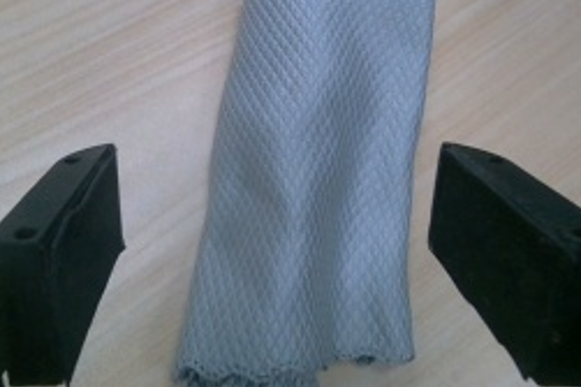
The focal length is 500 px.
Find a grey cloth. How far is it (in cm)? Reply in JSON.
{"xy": [299, 307], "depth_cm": 13.5}
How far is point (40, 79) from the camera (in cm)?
17.3
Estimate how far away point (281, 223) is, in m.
0.141
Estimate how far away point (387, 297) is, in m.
0.158
